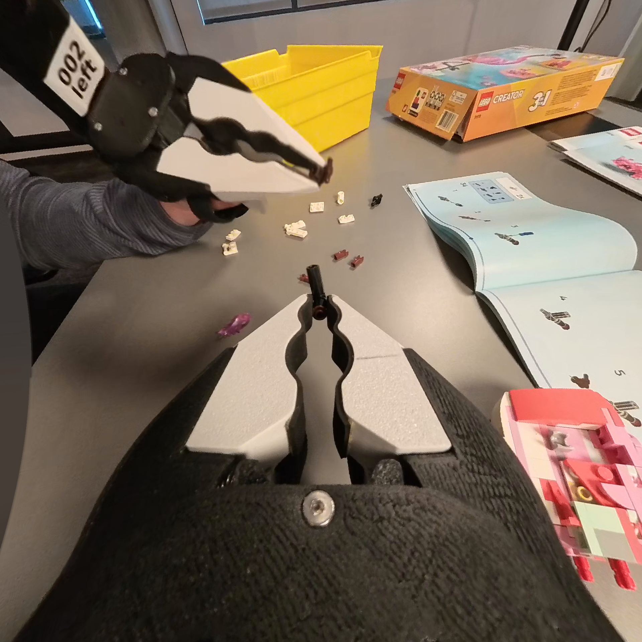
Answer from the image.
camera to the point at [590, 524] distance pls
0.101 m
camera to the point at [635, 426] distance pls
0.147 m
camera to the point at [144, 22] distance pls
1.863 m
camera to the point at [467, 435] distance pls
0.067 m
